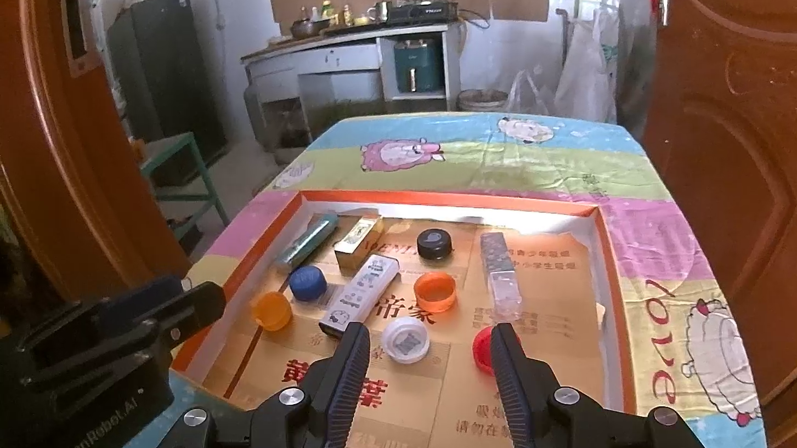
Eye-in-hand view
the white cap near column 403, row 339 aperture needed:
31mm
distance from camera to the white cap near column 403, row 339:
213mm
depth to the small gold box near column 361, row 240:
286mm
